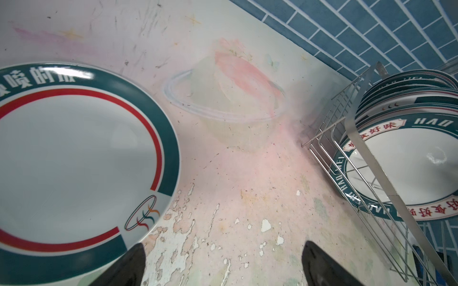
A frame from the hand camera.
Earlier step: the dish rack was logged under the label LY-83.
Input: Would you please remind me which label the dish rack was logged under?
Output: The dish rack was logged under the label LY-83.
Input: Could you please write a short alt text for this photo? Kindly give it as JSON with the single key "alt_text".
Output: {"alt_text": "A robot gripper's view of a worn, stained surface with a patterned dish on the left, a translucent container at the top, and a wire rack of similar dishes on the right."}
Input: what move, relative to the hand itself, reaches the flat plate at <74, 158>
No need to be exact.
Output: 16cm to the left, then 1cm up, then 10cm forward
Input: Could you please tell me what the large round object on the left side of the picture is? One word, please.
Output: Plate
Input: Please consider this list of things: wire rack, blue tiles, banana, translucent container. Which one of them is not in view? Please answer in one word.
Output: Banana
